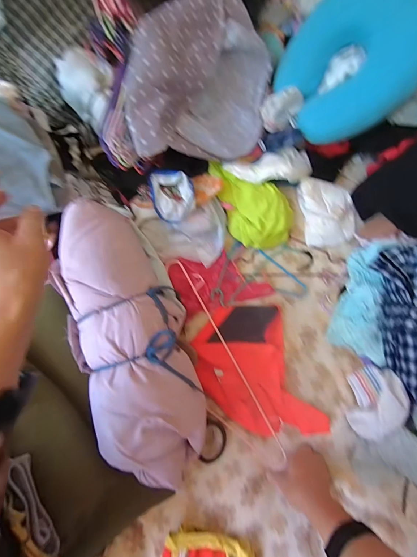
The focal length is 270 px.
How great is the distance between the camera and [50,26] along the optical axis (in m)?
0.565

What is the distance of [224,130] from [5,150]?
0.427 metres

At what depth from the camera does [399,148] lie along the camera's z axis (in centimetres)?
59.6

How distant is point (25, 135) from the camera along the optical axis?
46.4 centimetres

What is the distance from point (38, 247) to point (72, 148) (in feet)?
1.551

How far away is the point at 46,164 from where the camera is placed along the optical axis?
0.485 m

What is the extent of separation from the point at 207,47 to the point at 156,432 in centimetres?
71.1

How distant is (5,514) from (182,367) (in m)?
0.286

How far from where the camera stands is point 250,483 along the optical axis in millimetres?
534

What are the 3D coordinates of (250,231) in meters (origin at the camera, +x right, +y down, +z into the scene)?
(0.088, -0.100, 0.579)

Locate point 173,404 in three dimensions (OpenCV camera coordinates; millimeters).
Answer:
(-53, 192, 421)

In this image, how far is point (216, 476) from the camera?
52.3 centimetres

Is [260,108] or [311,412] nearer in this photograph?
[311,412]

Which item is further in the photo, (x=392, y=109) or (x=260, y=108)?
(x=260, y=108)

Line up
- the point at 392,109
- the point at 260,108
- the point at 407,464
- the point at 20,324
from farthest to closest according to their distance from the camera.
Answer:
the point at 260,108 > the point at 392,109 > the point at 407,464 > the point at 20,324

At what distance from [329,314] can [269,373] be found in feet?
0.578

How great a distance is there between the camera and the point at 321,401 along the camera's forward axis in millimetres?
557

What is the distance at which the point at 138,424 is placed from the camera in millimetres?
395

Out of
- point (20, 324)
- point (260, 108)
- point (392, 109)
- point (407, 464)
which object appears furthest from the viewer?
point (260, 108)

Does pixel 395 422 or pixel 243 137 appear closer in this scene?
pixel 395 422

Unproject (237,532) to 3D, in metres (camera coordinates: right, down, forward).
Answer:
(0.054, 0.465, 0.512)

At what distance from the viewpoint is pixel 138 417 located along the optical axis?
1.305 ft

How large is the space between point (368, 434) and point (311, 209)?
454mm
